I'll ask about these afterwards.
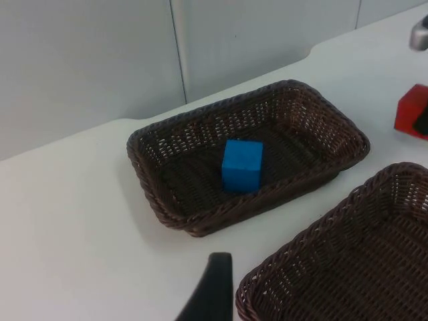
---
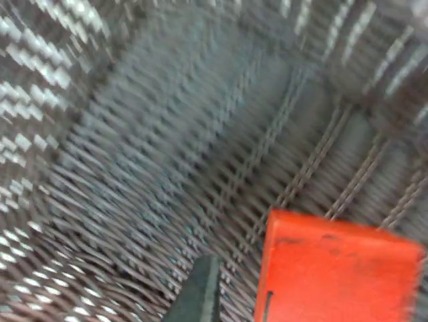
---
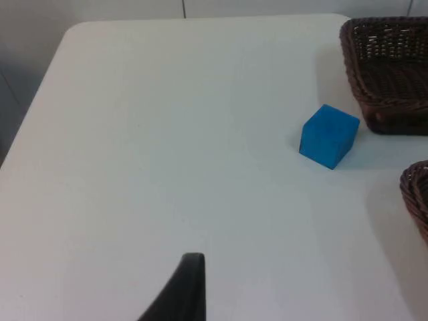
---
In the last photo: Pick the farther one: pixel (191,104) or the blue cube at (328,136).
pixel (191,104)

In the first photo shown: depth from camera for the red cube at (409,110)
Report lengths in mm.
approx. 528 mm

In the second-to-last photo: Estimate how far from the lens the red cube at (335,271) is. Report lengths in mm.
approx. 141 mm

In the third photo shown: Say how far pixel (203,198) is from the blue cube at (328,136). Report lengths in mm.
approx. 163 mm

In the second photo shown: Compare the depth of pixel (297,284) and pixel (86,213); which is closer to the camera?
pixel (297,284)

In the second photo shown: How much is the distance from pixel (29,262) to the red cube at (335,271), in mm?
approx. 130 mm

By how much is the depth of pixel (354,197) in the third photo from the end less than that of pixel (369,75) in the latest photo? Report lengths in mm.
118 mm

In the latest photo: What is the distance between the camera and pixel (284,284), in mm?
approx. 416 mm

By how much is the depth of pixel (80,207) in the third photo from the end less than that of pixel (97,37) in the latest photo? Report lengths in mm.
150 mm

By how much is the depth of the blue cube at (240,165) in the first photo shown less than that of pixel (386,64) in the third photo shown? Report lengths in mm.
91 mm

